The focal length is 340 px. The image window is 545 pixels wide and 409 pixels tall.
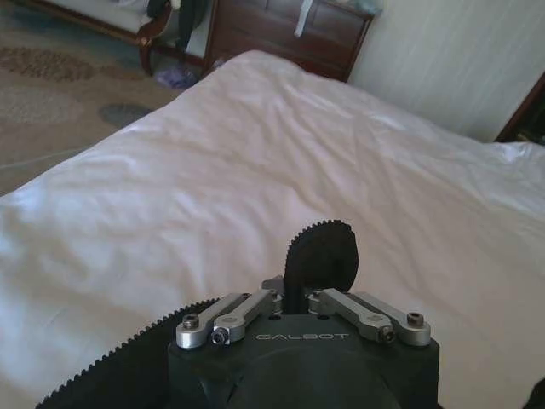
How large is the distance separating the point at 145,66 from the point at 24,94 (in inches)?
37.68

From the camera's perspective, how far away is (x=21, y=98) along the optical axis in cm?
176.0

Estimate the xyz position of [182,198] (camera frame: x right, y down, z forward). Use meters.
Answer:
(-0.116, -0.014, 0.423)

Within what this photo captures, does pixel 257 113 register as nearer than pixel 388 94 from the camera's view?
Yes

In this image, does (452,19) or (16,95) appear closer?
(16,95)

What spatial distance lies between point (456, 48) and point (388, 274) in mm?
3147

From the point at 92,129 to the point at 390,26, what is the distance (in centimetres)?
248.9

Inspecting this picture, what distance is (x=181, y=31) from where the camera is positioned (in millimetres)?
2316

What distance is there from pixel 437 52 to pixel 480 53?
353 mm

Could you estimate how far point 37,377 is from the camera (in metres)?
0.230

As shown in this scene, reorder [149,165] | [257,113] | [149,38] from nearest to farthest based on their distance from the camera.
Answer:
[149,165]
[257,113]
[149,38]

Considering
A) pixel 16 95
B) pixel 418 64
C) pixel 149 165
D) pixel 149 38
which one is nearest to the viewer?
pixel 149 165

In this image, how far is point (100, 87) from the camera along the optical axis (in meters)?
2.157

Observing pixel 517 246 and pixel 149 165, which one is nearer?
pixel 149 165

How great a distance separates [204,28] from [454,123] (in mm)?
2408

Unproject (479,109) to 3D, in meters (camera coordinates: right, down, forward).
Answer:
(1.880, -0.917, 3.069)

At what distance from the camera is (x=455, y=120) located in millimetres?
3148

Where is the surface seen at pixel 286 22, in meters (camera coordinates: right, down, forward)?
(0.090, -1.393, 2.494)

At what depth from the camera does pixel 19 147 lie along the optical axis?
1.425 m

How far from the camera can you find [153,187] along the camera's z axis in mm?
427

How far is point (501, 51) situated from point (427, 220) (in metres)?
3.071

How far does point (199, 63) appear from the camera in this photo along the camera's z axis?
289.6 centimetres

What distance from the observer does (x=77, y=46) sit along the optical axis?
2.625 m
